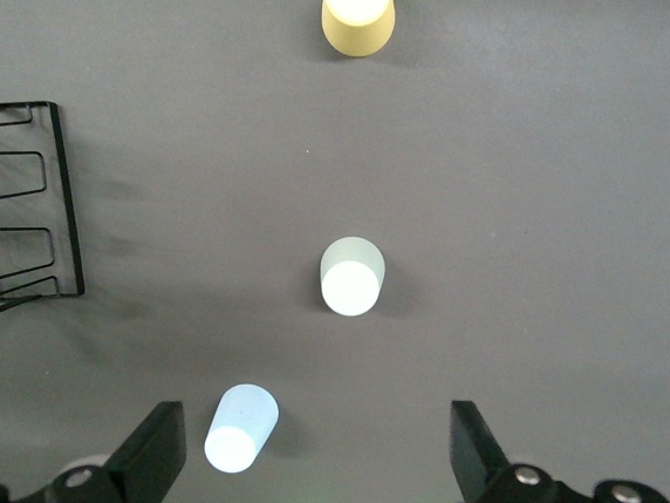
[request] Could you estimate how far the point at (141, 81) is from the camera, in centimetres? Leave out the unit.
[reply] 50
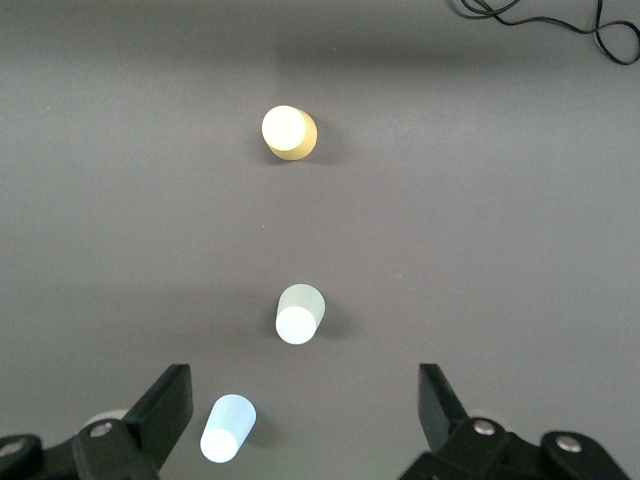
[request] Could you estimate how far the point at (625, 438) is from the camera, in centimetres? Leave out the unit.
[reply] 64
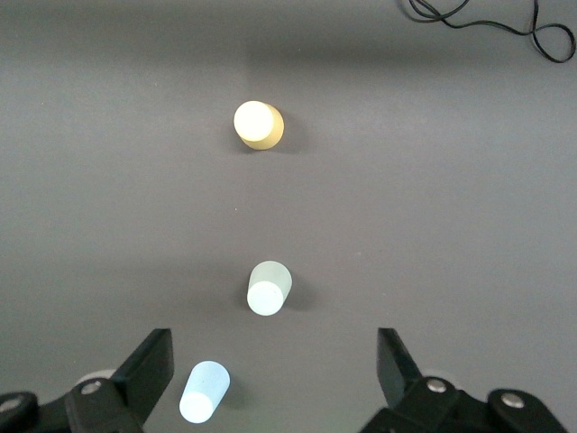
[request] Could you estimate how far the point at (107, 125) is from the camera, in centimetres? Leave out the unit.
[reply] 60
